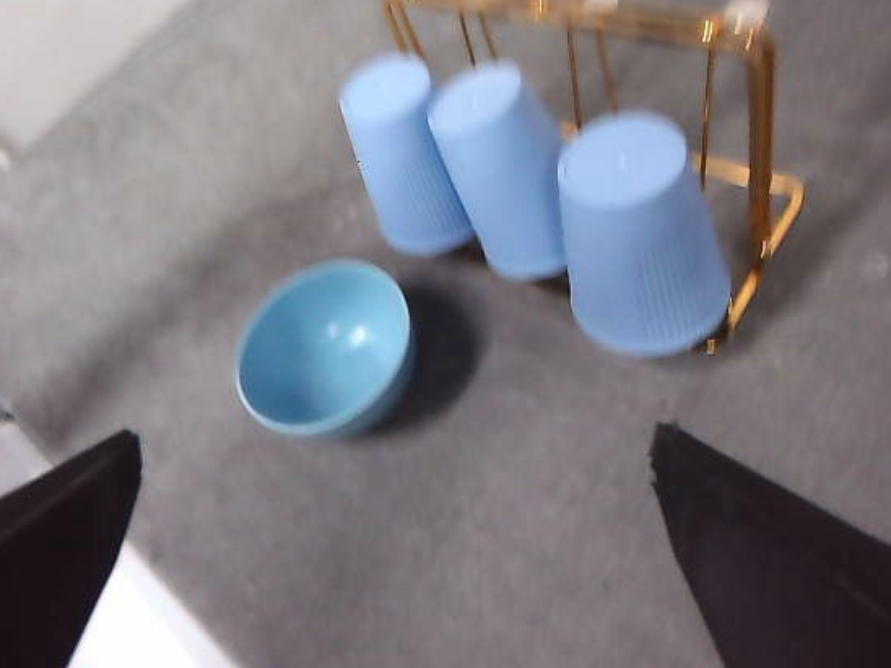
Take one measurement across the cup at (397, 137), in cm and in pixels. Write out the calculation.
Actual size ≈ 13.1 cm
Edges: (375, 57), (429, 254)
Size in pixels = sqrt((429 - 375)^2 + (254 - 57)^2) = 204 px
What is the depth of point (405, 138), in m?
0.425
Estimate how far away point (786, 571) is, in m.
0.087
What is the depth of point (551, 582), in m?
0.382
